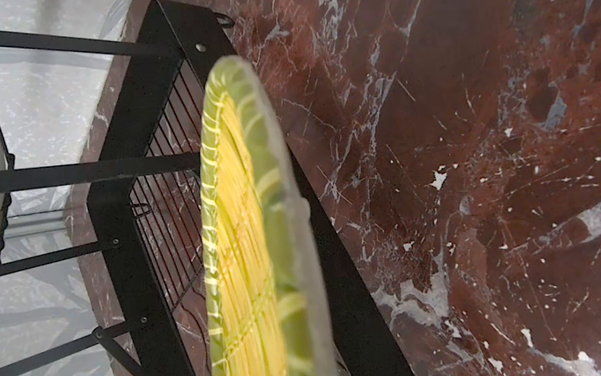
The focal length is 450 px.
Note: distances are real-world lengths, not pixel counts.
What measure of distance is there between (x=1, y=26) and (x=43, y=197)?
377 millimetres

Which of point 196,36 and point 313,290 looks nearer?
point 313,290

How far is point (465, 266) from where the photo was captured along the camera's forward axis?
275mm

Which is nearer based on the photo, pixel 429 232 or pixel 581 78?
pixel 581 78

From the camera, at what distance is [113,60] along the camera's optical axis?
62.6 centimetres

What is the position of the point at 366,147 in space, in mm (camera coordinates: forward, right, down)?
(323, 48, -27)

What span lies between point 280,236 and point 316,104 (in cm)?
28.6

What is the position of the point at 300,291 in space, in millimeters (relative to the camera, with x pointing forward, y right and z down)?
(72, 0, 15)

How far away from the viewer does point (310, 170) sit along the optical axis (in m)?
0.37

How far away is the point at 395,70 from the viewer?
298 mm

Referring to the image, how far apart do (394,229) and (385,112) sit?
0.08 metres

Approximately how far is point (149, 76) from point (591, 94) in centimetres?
37.4

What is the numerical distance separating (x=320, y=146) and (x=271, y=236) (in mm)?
282

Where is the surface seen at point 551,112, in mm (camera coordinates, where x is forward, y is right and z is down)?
(228, 132, -37)

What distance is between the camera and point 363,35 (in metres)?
0.31

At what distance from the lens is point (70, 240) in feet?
3.08

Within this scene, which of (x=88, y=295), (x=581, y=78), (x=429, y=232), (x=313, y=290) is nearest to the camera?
(x=313, y=290)

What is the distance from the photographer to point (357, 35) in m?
0.32

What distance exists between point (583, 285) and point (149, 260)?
468 mm

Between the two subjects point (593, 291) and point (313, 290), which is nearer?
point (313, 290)

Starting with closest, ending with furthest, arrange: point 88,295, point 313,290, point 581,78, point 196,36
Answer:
point 313,290 < point 581,78 < point 196,36 < point 88,295

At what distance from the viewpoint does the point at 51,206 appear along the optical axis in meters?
0.91

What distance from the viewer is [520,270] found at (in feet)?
0.82
